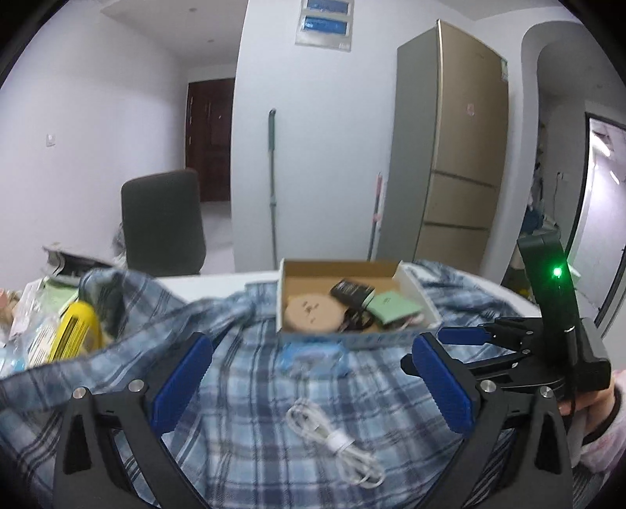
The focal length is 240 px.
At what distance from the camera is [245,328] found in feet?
1.162

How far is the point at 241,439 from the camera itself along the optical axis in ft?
0.639

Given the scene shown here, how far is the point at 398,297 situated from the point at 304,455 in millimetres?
301

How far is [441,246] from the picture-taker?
114.6 cm

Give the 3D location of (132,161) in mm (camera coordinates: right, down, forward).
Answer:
(-1923, -1098, 1855)

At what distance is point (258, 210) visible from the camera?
1.417 m

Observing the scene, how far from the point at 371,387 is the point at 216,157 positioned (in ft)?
13.486

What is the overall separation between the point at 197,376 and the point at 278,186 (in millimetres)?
1389

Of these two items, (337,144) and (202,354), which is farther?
(337,144)

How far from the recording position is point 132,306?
220 millimetres

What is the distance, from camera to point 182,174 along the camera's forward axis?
840 mm

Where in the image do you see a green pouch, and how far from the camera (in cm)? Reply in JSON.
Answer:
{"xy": [391, 307], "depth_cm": 37.1}

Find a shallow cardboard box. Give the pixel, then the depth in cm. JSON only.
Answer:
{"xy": [411, 286], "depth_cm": 43.0}

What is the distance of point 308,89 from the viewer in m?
1.117

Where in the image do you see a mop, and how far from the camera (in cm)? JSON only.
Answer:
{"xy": [272, 188], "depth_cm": 134.8}

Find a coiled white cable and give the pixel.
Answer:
(337, 443)

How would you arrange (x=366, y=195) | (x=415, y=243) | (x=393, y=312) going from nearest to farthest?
(x=393, y=312)
(x=415, y=243)
(x=366, y=195)

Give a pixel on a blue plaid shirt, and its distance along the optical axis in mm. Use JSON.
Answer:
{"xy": [250, 392], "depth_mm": 249}

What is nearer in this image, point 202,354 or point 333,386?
point 202,354

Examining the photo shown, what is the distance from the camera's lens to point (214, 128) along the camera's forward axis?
3258 mm

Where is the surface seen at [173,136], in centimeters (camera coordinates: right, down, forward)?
(-208.5, -191.7, 277.6)

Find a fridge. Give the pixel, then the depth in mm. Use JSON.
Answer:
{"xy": [450, 156], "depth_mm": 913}

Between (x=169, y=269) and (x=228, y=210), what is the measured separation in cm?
273.8
